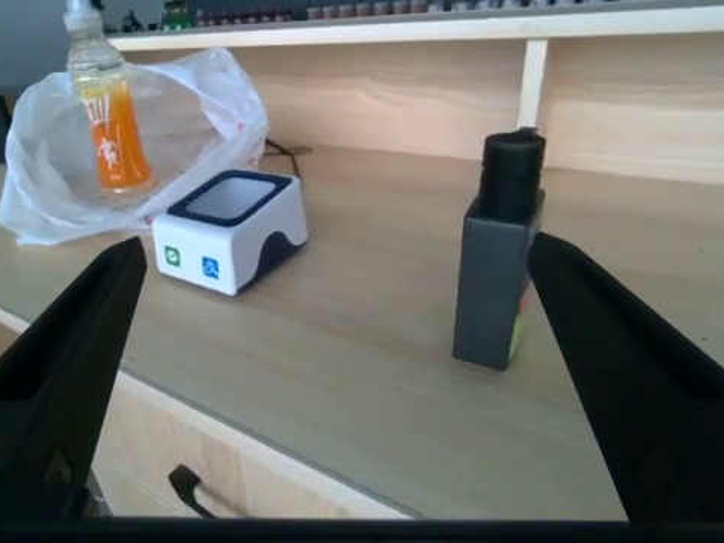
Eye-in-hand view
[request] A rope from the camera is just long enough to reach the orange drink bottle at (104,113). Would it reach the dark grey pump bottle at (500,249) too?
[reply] Yes
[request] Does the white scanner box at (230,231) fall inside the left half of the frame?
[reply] Yes
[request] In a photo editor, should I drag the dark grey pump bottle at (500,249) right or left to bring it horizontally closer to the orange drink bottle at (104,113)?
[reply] Left
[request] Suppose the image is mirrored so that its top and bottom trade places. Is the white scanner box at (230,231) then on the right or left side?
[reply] Left
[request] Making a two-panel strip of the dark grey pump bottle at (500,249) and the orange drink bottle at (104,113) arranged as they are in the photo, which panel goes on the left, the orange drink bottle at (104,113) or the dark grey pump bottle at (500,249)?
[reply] The orange drink bottle
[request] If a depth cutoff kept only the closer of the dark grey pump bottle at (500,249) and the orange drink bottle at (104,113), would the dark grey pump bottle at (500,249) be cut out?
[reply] No
